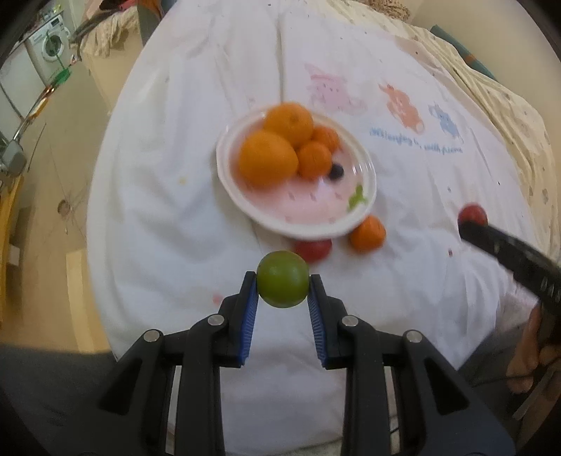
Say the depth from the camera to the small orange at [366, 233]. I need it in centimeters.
About 22.5 centimeters.
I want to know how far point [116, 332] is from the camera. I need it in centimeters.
About 15.0 centimeters.
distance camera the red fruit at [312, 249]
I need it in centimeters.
About 21.4 centimeters.
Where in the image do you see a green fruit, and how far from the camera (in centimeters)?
[282, 279], 10.8 centimeters
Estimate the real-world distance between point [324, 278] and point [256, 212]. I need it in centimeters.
About 9.9 centimeters.
